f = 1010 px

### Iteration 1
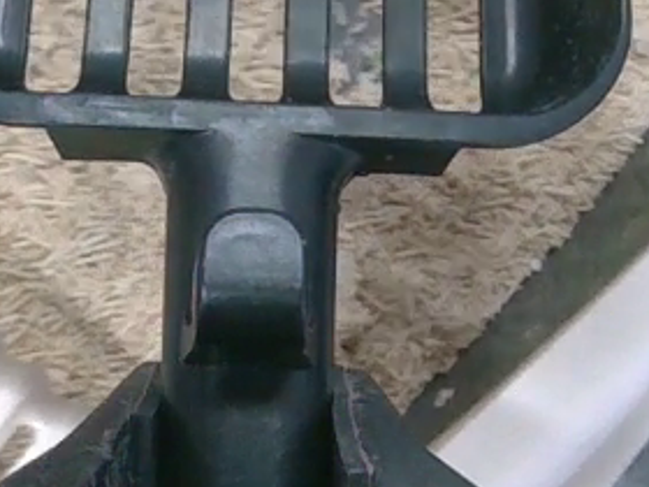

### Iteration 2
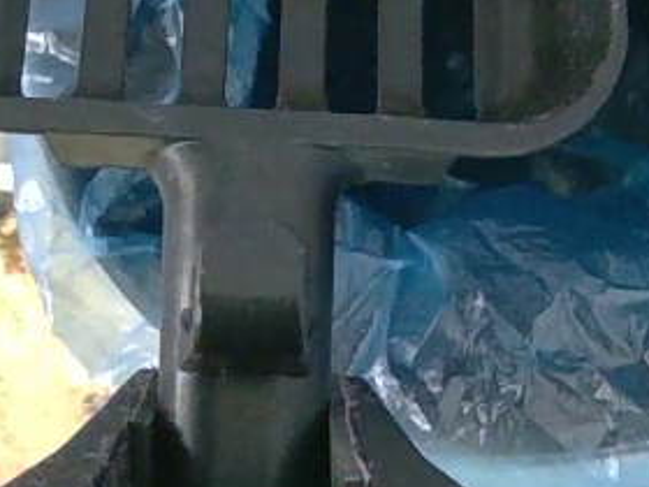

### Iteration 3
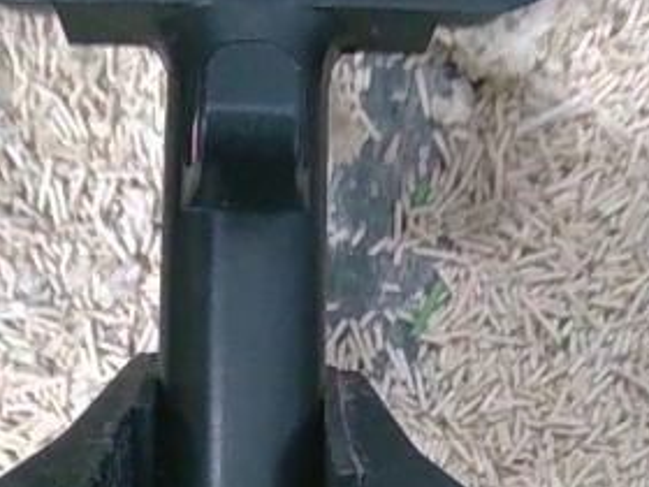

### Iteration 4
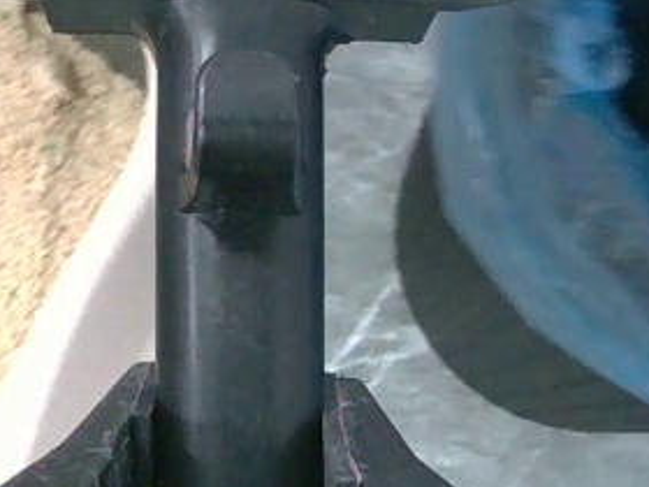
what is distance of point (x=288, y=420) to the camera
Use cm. 12.1
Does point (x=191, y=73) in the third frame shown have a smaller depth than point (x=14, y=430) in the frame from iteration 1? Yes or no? Yes.
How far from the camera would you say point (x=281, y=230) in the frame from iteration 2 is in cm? 12.5
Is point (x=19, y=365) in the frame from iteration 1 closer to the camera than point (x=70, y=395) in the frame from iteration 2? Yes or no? Yes.
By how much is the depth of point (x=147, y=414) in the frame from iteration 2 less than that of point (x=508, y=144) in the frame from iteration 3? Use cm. 7.2
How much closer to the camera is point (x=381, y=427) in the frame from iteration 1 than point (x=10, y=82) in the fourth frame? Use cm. 34.0
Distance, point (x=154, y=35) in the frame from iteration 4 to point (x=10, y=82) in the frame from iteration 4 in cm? 34.6
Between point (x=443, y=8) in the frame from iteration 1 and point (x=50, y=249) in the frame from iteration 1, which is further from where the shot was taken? point (x=443, y=8) in the frame from iteration 1
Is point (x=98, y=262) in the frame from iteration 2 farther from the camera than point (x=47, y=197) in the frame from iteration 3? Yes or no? Yes.
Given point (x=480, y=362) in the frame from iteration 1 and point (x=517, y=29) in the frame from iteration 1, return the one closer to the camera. point (x=517, y=29) in the frame from iteration 1
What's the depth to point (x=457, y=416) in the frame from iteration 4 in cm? 47.3
